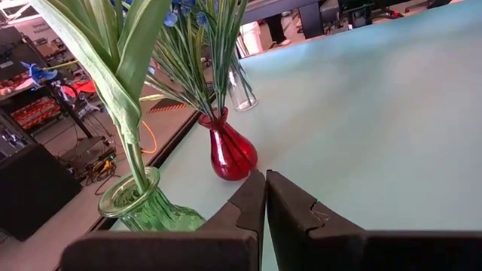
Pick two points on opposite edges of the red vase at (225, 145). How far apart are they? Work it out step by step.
True size: about 5.3 cm
Edge pixels: (211, 150), (246, 139)
Size in the image = sqrt((246 - 211)^2 + (150 - 139)^2) = 37 px
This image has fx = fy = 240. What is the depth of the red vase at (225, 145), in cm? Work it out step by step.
Distance = focal length * true size / size in the image = 240 * 5.3 / 37 = 34.4 cm
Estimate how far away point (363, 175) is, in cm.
28.0
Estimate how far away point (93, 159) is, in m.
2.88
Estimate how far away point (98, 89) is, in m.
0.15
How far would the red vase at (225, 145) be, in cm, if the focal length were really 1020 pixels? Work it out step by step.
Distance = focal length * true size / size in the image = 1020 * 5.3 / 37 = 146.1 cm
